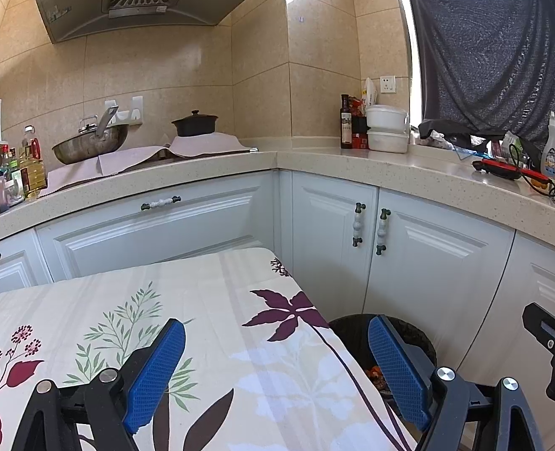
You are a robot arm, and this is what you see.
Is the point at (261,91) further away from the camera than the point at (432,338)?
Yes.
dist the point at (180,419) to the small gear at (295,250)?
I don't see a small gear.
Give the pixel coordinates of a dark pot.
(195,124)
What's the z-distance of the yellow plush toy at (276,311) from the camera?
I can't spot any yellow plush toy.
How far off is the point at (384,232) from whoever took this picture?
Roughly 23.2 inches.
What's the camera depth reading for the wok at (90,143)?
Roughly 26.0 inches.
